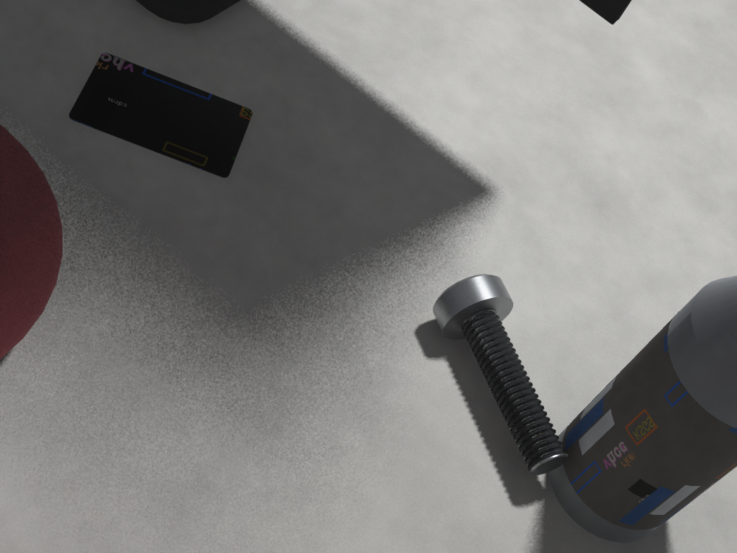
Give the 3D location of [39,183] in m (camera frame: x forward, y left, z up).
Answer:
(0.517, 0.150, 0.042)

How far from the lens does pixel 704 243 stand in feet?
2.237

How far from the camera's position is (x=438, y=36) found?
713mm

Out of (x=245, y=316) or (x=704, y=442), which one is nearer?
(x=704, y=442)

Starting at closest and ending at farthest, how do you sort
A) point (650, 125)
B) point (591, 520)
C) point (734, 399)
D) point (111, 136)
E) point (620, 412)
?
1. point (734, 399)
2. point (620, 412)
3. point (591, 520)
4. point (111, 136)
5. point (650, 125)

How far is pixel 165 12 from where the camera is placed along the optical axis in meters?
0.633

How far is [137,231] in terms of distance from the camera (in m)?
0.548

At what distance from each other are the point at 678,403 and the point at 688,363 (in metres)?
0.019

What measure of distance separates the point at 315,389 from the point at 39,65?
0.226m

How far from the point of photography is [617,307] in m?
0.626

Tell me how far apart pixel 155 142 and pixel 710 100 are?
1.290 feet

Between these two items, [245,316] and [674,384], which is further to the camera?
[245,316]

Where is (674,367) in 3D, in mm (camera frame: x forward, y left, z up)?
(458, -123, -37)

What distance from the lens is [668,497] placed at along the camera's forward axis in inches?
19.62

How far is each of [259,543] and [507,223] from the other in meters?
0.247

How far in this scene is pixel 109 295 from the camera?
521 millimetres

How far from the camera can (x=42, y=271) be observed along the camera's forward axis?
49.2cm

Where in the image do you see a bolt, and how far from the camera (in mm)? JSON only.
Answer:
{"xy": [499, 364], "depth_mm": 541}
